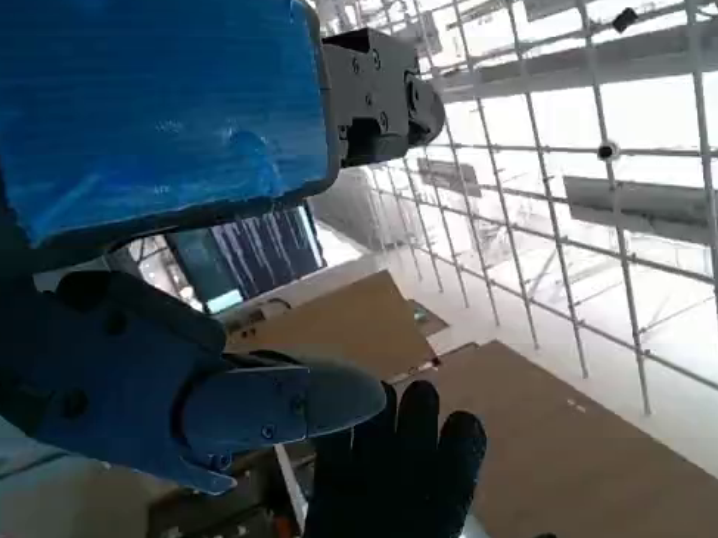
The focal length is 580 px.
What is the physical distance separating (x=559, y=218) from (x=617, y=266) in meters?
0.500

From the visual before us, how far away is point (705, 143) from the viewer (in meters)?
2.571

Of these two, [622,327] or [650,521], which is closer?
[650,521]

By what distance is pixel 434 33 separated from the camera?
432.9 centimetres

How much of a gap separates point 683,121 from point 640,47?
383mm

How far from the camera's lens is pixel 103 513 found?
8.122 ft

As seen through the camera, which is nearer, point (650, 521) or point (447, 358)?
point (650, 521)

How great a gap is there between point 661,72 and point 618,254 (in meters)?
1.132

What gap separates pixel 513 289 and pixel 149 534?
9.884 ft

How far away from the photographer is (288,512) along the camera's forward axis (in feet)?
9.075

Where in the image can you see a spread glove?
[404,532]

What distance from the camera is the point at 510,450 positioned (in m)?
2.612

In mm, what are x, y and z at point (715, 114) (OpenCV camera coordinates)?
(1497, -648, 2491)

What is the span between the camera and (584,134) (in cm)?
330.0

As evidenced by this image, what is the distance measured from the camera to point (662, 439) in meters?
2.844

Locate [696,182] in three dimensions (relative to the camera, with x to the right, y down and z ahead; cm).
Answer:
(156.1, -40.0, 272.9)

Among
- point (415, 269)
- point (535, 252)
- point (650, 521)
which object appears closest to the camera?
point (650, 521)

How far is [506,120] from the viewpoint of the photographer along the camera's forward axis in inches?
156.20
